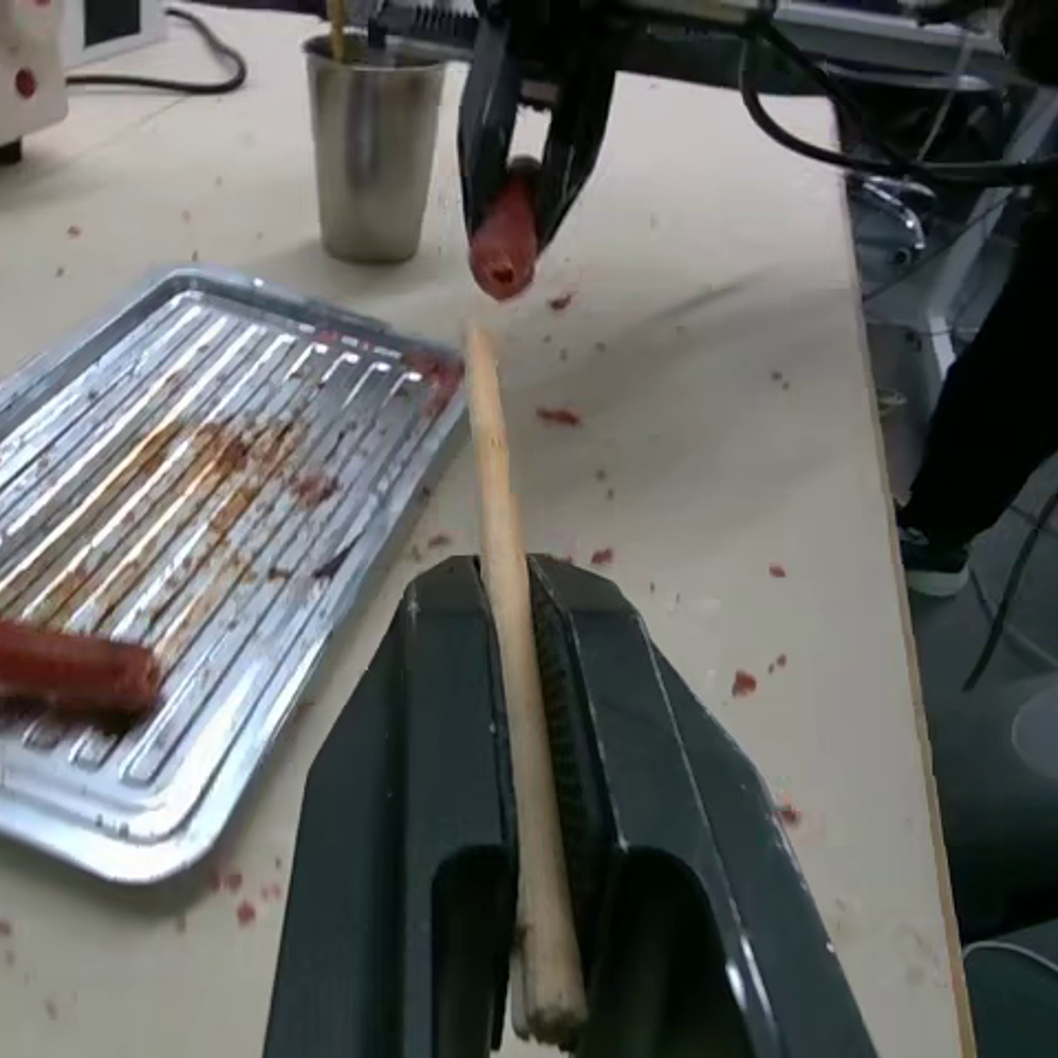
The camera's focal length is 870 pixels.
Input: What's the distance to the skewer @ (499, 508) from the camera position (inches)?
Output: 4.0 inches or so.
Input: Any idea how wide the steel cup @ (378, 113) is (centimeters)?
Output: Best guess: 5.1 centimeters.
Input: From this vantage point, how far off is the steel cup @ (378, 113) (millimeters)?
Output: Around 355 millimeters.
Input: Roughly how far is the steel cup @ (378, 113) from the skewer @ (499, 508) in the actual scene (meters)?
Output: Somewhere around 0.306 meters.
